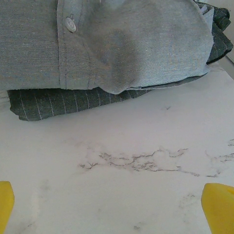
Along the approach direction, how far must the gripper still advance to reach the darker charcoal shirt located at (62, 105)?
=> Approximately 9.8 cm.
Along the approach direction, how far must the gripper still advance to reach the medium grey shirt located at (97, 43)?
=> Approximately 10.5 cm.
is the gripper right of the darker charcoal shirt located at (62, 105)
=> Yes.
